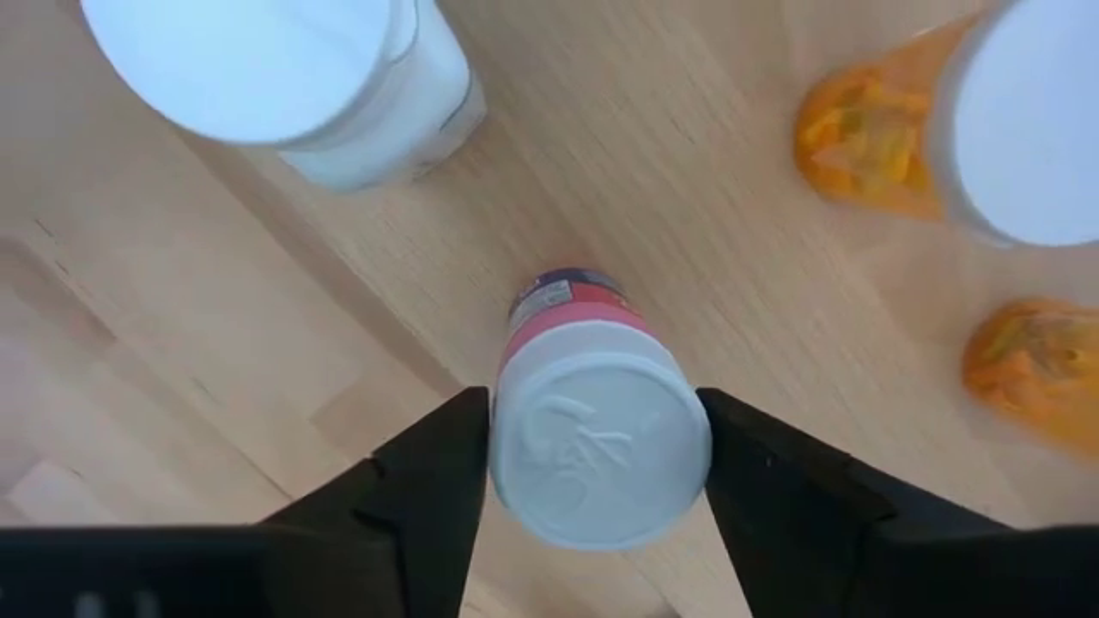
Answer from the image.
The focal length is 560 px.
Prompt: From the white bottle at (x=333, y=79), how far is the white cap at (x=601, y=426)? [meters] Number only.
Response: 0.063

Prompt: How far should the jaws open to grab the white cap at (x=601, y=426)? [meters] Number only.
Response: 0.036

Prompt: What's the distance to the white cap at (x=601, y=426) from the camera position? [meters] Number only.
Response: 0.090

